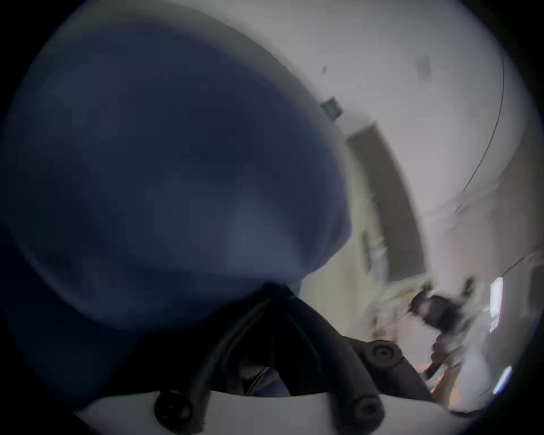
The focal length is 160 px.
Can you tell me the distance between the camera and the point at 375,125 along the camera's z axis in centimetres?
97.3

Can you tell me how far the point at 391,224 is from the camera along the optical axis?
782 mm

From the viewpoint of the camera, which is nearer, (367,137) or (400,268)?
(400,268)

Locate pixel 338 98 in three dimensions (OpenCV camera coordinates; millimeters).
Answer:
(480, -870, 895)

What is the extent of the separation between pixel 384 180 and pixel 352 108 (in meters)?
0.629

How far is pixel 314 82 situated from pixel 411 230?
110.5 centimetres

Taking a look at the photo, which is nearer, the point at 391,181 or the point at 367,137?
the point at 391,181

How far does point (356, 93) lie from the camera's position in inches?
32.60

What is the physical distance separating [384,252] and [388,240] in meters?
0.073

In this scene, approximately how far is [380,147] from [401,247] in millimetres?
709

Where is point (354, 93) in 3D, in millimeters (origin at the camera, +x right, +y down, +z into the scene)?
(600, -903, 835)

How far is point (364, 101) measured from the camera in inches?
34.61

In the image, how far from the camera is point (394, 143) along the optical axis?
4.044 ft

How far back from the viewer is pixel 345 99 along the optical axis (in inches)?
35.27

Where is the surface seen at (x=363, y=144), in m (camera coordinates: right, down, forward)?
(0.697, -0.567, 1.019)

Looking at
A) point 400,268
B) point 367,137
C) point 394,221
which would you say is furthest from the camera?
point 367,137

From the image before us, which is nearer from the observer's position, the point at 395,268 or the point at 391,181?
the point at 395,268

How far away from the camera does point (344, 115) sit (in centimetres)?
103.0

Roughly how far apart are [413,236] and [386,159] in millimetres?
535

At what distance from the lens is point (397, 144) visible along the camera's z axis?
49.04 inches

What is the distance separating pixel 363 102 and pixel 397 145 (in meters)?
0.743

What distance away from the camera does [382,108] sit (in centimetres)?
90.1

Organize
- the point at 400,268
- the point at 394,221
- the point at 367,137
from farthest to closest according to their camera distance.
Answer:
the point at 367,137 → the point at 394,221 → the point at 400,268
